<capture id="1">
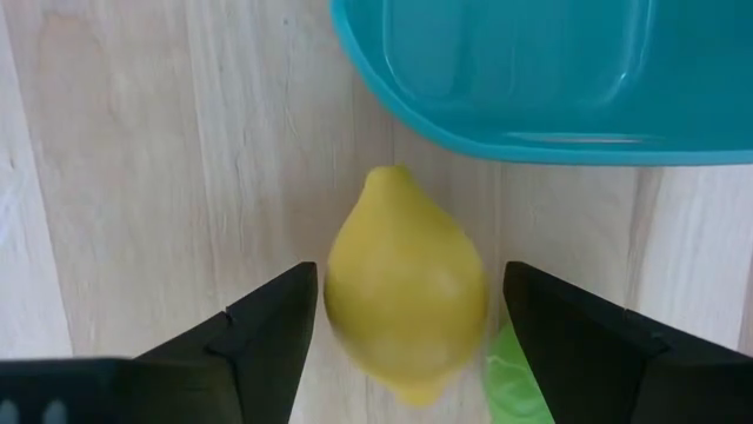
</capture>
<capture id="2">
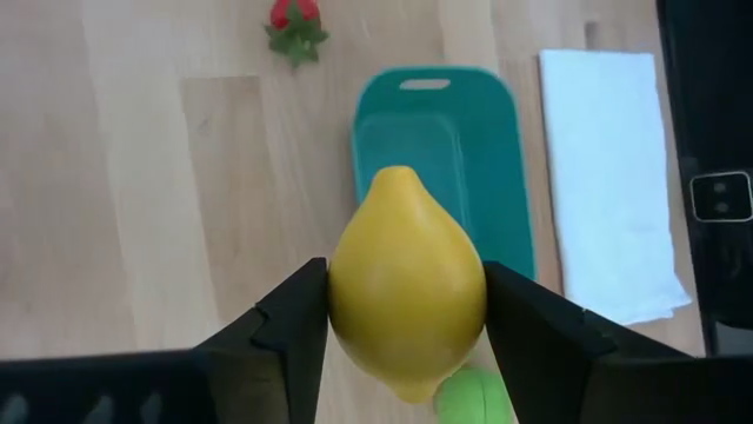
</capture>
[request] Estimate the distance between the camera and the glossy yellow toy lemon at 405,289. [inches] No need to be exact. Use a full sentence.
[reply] The distance between the lens and the glossy yellow toy lemon at 405,289 is 3 inches.
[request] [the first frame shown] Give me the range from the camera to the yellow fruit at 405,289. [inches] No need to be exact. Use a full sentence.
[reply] From the lens, the yellow fruit at 405,289 is about 4 inches away.
